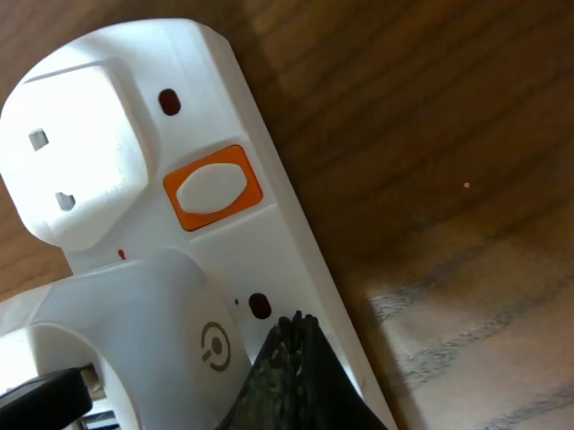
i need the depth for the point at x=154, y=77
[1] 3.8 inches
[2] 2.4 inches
[1] 3.8 inches
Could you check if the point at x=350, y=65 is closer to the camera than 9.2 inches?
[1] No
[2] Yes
[2] Yes
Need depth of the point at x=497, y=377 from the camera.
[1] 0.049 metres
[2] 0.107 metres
[2] 0.107 metres
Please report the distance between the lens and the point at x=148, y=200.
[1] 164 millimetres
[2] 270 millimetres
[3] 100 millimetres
[3] 100 millimetres
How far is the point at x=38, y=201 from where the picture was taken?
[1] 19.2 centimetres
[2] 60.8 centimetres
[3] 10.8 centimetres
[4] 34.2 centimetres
[3] 10.8 centimetres
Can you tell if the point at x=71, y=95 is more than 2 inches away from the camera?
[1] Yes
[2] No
[1] Yes
